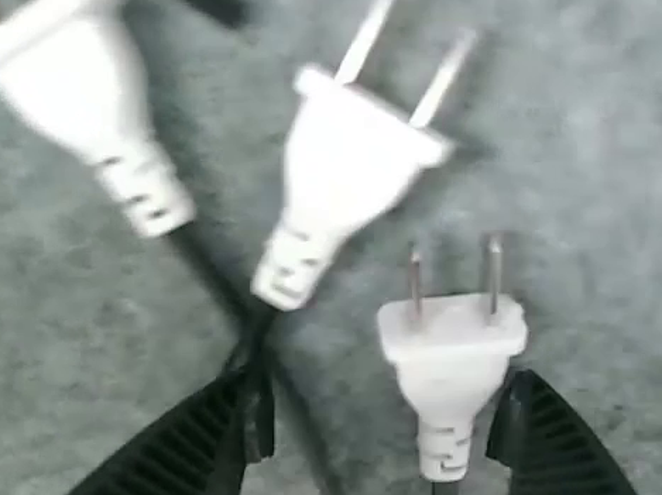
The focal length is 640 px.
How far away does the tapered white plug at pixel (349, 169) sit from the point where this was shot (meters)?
About 0.121 meters from the camera.
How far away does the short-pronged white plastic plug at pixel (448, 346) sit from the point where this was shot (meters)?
About 0.133 meters from the camera.
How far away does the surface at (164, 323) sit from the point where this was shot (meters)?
About 0.149 meters from the camera.
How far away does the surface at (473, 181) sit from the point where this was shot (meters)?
About 0.124 meters from the camera.
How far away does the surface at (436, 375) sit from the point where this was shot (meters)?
About 0.136 meters from the camera.
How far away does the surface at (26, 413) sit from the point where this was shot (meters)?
About 0.162 meters from the camera.
